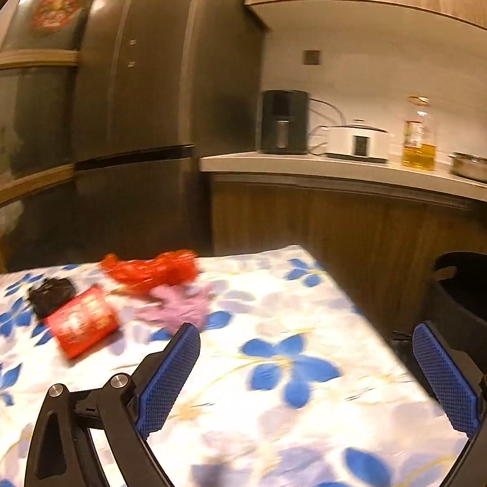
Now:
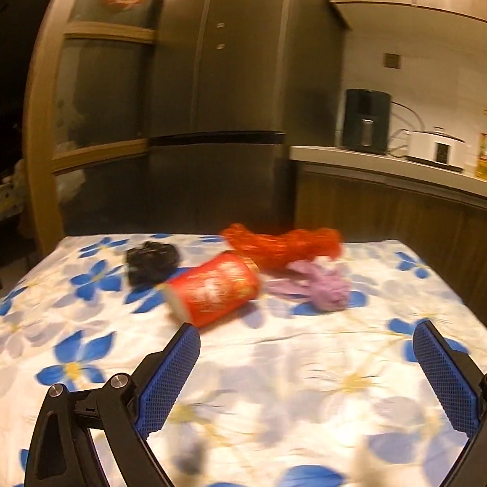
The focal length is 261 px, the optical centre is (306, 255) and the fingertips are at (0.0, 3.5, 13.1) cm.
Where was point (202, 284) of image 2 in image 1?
[67, 319]
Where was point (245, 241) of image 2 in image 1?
[117, 271]
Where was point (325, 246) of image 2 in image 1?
[182, 269]
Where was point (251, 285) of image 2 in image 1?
[108, 315]
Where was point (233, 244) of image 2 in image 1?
[110, 274]
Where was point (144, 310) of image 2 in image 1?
[43, 343]
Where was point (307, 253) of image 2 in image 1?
[168, 278]
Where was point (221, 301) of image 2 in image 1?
[84, 332]
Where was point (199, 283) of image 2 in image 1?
[65, 317]
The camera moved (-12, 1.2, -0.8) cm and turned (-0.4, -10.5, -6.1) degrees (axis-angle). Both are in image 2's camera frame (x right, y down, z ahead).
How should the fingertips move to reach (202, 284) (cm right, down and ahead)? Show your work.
In image 1: (67, 319)
Lens distortion: too large to triangulate
Estimated depth ~ 22.9 cm
Right of the camera ~ -9.7 cm
Down from the camera ~ 2.8 cm
From the fingertips = (right, down, depth) - fingertips = (-9.7, 2.8, 22.9) - (0.0, 3.5, 13.1) = (-9.7, -0.7, 9.8) cm
Between the fingers? no
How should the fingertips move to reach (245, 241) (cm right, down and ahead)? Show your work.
In image 1: (117, 271)
Lens distortion: too large to triangulate
Estimated depth ~ 33.3 cm
Right of the camera ~ -8.0 cm
Down from the camera ~ -1.8 cm
From the fingertips = (right, down, depth) - fingertips = (-8.0, -1.8, 33.3) - (0.0, 3.5, 13.1) = (-8.0, -5.3, 20.2) cm
Between the fingers? no
